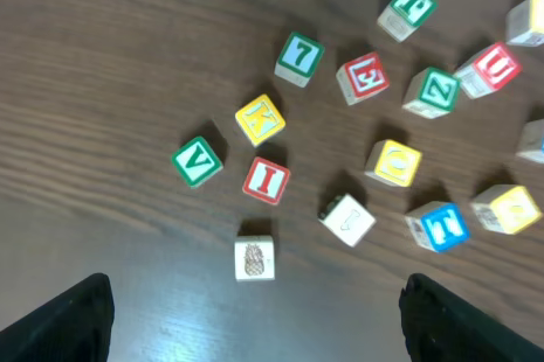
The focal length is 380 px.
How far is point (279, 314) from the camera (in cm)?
32.4
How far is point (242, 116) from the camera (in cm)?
30.1
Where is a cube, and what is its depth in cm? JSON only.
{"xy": [538, 16], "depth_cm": 30.9}
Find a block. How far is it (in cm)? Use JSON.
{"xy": [346, 217], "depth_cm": 29.8}
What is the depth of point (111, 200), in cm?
32.7
